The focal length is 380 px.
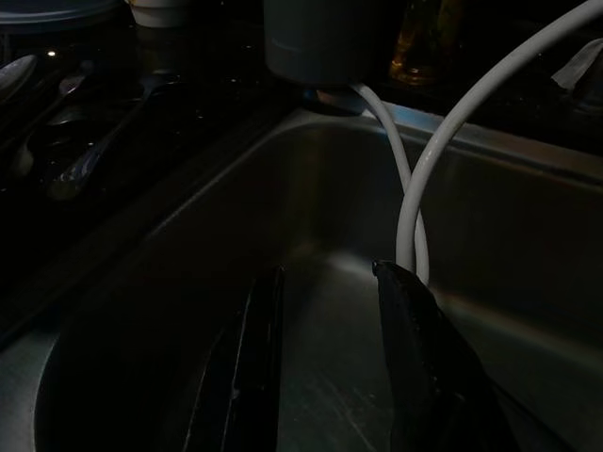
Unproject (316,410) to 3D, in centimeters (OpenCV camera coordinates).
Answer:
(1.4, 18.4, 36.2)

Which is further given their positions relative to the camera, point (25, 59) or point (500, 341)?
point (500, 341)

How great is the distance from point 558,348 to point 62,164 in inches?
18.86

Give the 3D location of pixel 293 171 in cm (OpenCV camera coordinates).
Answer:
(-0.8, -4.6, 37.6)

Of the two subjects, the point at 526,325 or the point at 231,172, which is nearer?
the point at 231,172

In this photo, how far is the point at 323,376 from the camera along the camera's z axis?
385 millimetres

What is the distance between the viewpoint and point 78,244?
20.8cm

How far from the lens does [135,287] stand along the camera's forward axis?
23.8 centimetres

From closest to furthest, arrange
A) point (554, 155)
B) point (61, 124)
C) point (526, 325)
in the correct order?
point (61, 124), point (554, 155), point (526, 325)

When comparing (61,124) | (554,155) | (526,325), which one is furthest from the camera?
(526,325)

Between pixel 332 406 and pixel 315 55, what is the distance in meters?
0.328

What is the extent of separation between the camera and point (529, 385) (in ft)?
1.249

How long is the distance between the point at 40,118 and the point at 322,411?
336 millimetres

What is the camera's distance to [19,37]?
0.423 metres

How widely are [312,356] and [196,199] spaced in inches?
8.62

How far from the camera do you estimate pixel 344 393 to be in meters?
0.375

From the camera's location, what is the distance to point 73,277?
0.202 metres

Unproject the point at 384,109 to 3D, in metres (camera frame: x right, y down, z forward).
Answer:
(0.078, -0.101, 0.356)

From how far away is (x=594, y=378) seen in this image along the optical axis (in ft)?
1.259

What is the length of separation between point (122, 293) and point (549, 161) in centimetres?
34.7

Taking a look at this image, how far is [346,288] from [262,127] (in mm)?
216

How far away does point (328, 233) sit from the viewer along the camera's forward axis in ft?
1.442

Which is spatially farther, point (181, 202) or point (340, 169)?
point (340, 169)
